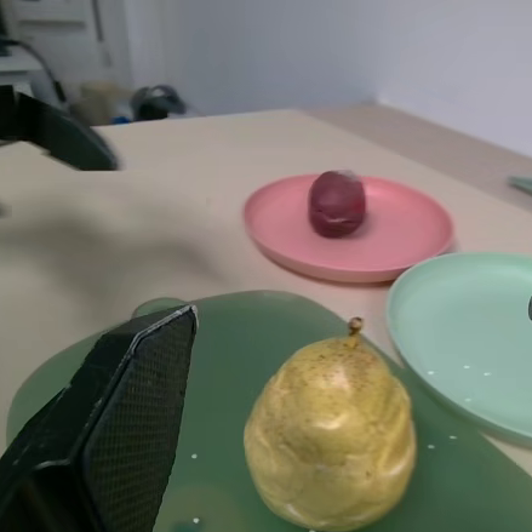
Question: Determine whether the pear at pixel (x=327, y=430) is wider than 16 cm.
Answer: No.

